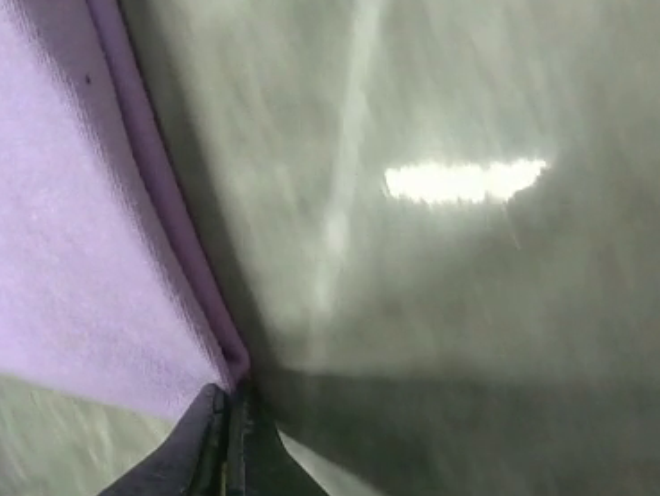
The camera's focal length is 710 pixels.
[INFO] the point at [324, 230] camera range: 11.7 cm
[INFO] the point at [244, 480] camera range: 8.9 cm
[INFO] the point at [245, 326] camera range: 14.2 cm
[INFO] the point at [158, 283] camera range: 14.2 cm
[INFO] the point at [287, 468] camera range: 9.5 cm
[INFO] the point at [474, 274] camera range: 10.2 cm
